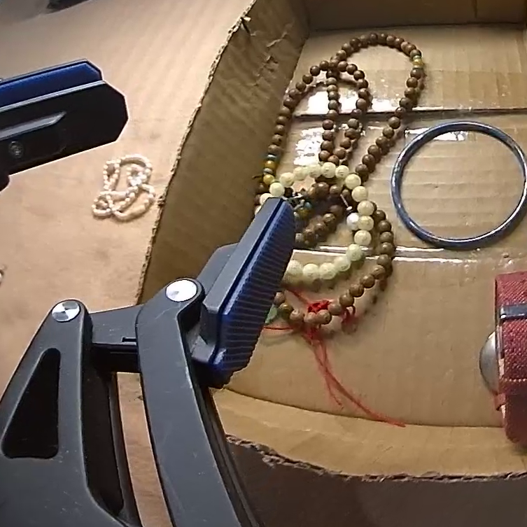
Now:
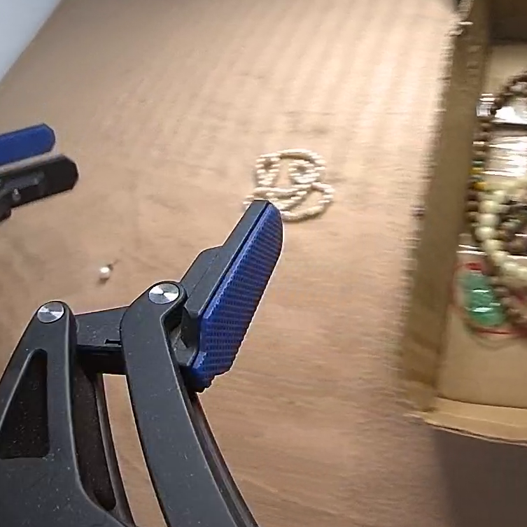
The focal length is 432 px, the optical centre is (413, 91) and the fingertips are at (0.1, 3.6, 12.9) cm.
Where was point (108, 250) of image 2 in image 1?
out of view
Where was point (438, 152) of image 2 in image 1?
[188, 148]
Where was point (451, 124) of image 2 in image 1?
[212, 120]
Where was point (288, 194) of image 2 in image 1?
[122, 196]
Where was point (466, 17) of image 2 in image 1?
[247, 13]
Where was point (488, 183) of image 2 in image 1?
[274, 176]
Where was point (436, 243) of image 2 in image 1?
[192, 236]
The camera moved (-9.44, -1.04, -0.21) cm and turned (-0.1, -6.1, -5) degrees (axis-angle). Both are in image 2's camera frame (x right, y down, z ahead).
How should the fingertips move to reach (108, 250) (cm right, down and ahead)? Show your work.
Match in image 1: out of view, so can't triangulate
Depth ≈ 23.7 cm
Right of the camera ≈ -21.8 cm
Down from the camera ≈ 11.4 cm
Offset = (right, down, depth) − fingertips = (-21.8, 11.4, 23.7) − (0.1, 3.6, 12.9) = (-21.9, 7.8, 10.8) cm
Is that point where the fingertips would close? no
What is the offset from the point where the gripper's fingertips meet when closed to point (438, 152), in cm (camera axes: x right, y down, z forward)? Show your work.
Match in image 1: (188, 148)
Lens distortion: too large to triangulate
Depth ≈ 19.1 cm
Right of the camera = (x − centre x) × depth ÷ focal length = (438 − 413) × 19.1 ÷ 432 = 1.1 cm
Down from the camera = (y − centre y) × depth ÷ focal length = (152 − 91) × 19.1 ÷ 432 = 2.7 cm
Offset = (right, down, depth) − fingertips = (1.1, 2.7, 19.1) − (0.1, 3.6, 12.9) = (1.0, -0.9, 6.2) cm
Is that point where the fingertips would close? no
